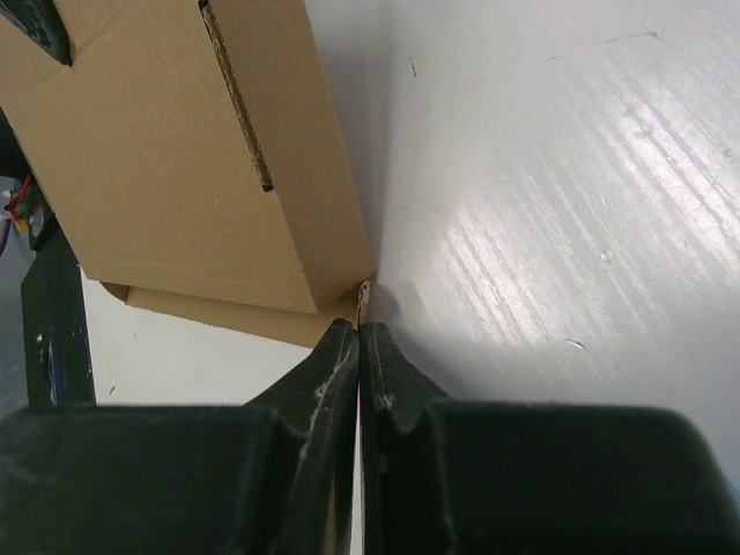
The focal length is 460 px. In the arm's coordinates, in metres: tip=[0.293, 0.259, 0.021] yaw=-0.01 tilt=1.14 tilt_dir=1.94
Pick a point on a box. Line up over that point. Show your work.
Box: pixel (183, 149)
Spot straight below the gripper: (384, 331)
Offset right in the image: about -0.045 m
Offset up in the image: about 0.061 m
Image right, in the arm's axes = (cos(yaw), sin(yaw)) = (cos(-0.01), sin(-0.01)) = (1.000, -0.010)
Image up, in the arm's axes = (-sin(yaw), cos(yaw)) = (0.010, 1.000)
Move = offset right * image right + offset up * image up = -0.045 * (1.000, -0.010) + 0.061 * (0.010, 1.000) = (-0.044, 0.061) m
New position = tip + move = (0.293, 0.259) + (-0.044, 0.061) = (0.249, 0.320) m
Length of the move = sqrt((-0.044)^2 + 0.061^2) = 0.075 m
Lined up already (within 0.02 m)? 0.075 >= 0.02, so no
